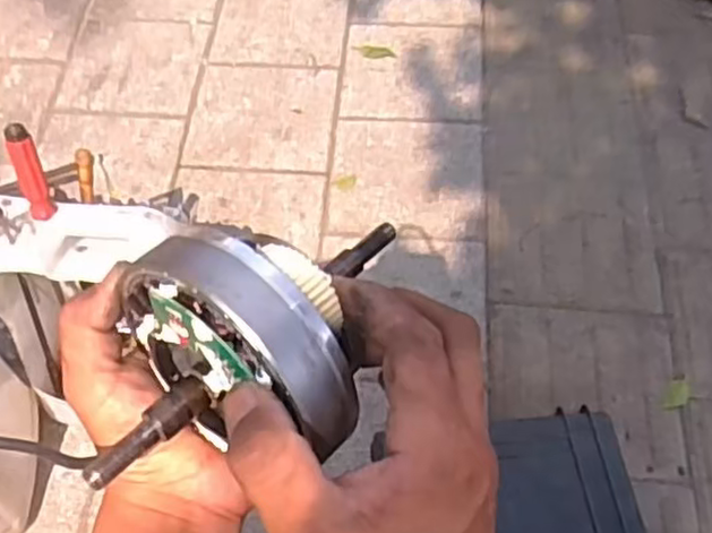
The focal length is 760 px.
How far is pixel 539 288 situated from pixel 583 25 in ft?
1.84

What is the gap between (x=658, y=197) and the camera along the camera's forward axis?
1.17 m

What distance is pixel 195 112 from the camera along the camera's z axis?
51.39 inches

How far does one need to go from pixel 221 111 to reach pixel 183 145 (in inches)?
3.47

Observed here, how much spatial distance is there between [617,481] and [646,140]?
0.64 meters

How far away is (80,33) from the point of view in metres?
1.43

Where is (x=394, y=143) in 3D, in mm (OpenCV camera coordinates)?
(60, -193, 1257)

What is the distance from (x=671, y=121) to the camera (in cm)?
125.3

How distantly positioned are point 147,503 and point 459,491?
16.6 centimetres

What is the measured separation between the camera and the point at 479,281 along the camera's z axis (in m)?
1.10

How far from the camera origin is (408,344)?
0.945 ft

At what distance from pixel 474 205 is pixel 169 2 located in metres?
0.72

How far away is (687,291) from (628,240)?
0.11 metres

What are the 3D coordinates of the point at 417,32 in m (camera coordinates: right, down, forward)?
(0.106, -0.409, 1.407)

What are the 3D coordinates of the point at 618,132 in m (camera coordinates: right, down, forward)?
(0.415, -0.205, 1.252)

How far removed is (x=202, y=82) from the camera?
1343 mm

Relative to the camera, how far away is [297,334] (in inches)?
11.73

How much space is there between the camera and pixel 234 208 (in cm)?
119.7
